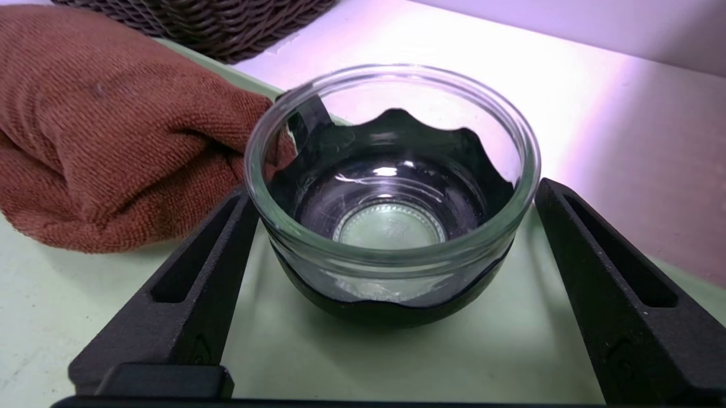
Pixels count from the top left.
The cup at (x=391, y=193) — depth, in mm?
I'd say 130 millimeters.
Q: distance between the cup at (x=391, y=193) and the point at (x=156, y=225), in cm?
Roughly 7.7 centimeters in a straight line.
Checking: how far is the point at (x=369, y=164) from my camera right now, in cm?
13.1 centimeters from the camera.
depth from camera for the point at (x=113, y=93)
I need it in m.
Roughly 0.107 meters.
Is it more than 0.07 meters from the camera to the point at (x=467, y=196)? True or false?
true
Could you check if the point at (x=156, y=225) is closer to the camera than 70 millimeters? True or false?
false
